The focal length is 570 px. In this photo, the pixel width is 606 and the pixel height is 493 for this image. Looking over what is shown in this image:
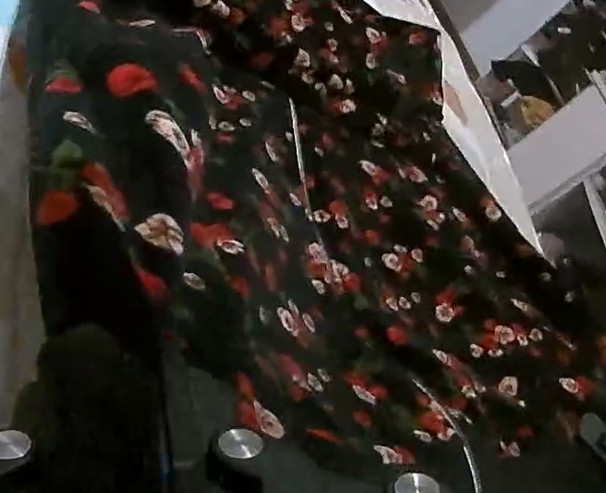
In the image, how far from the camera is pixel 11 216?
0.737ft

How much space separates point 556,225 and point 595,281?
26.9cm

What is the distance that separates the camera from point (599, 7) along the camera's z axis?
82.98 inches

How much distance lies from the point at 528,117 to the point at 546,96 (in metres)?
0.13

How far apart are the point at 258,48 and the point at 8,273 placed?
0.719ft

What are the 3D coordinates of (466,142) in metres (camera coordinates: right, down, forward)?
(0.215, -0.124, 0.703)

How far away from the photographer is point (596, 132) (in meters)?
1.80

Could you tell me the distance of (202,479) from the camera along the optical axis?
0.09 meters

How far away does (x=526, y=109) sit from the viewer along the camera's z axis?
2406mm

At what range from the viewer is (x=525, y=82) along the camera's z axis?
244.3 cm

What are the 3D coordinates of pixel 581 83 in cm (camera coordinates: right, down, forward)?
(124.6, -62.6, 217.3)

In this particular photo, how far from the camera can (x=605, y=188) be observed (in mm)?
1842

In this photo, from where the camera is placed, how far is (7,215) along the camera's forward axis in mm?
223

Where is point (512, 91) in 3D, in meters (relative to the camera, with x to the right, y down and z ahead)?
(1.032, -0.681, 2.511)

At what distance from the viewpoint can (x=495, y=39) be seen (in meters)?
2.98
